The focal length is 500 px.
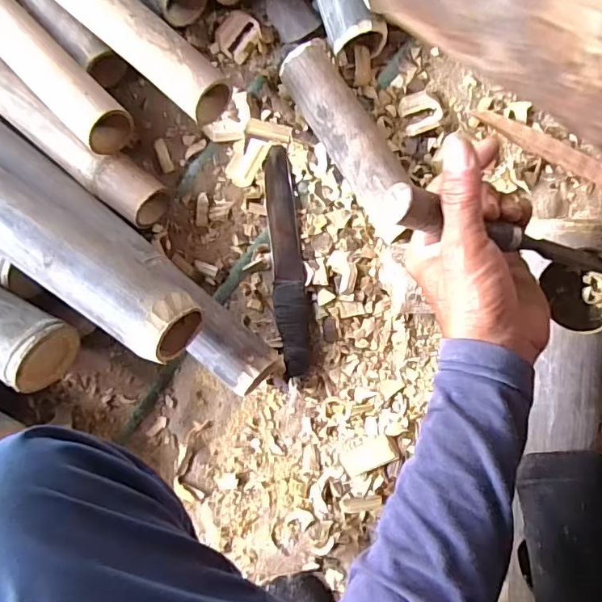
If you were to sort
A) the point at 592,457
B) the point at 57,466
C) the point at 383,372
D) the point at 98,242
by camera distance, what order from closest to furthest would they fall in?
the point at 57,466
the point at 592,457
the point at 98,242
the point at 383,372

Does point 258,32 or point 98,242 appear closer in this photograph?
point 98,242

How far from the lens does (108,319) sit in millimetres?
463

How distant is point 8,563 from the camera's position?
0.295 meters

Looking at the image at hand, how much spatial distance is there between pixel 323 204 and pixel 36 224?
0.936 ft

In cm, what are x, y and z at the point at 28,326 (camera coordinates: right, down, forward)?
(-26.8, 2.6, 52.0)

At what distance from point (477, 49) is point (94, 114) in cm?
47.9

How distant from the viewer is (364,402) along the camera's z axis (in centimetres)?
55.2

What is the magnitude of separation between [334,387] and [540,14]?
45.7 cm

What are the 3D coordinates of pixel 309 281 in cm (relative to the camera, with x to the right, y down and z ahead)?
(1.1, -2.2, 56.9)

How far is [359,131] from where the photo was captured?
1.691 ft

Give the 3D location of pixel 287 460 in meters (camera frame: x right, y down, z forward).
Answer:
(-0.015, 0.180, 0.567)

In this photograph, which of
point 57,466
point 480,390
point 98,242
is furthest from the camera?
point 98,242

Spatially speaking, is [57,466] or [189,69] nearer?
[57,466]

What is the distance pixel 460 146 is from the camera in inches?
11.42

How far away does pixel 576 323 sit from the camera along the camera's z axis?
45.6cm

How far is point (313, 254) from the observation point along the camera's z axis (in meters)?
0.569

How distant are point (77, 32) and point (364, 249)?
39.7cm

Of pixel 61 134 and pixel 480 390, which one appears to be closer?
pixel 480 390

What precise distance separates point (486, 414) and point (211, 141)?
0.459 meters

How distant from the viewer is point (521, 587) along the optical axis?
0.444m

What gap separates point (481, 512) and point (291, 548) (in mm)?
340

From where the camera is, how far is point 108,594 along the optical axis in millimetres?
299
